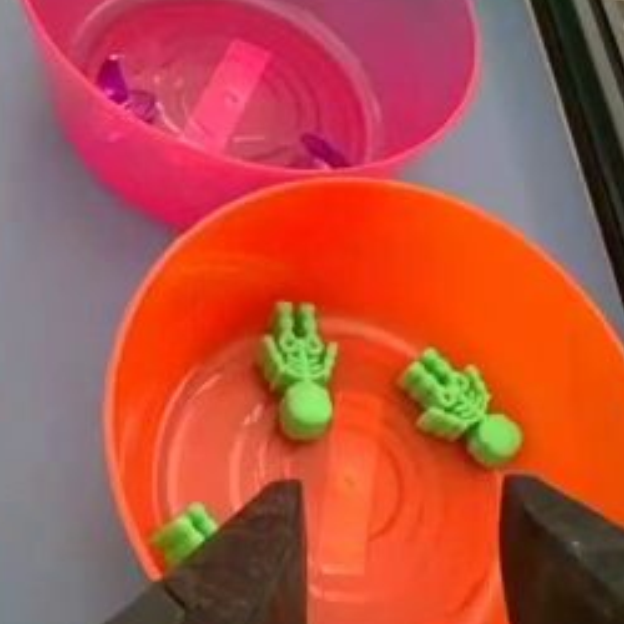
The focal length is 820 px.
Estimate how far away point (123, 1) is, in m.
0.24
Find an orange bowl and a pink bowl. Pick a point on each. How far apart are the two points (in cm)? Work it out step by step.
Orange bowl: at (420, 278), depth ≈ 20.2 cm
Pink bowl: at (265, 46), depth ≈ 25.0 cm
Difference in the image plane ≈ 8.9 cm
Depth difference = 25.0 - 20.2 = 4.8 cm
Distance = √(difference in the image plane² + depth difference²) = √(8.9² + 4.8²) = 10.1 cm
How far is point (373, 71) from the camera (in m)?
0.25
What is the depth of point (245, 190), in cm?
19.0
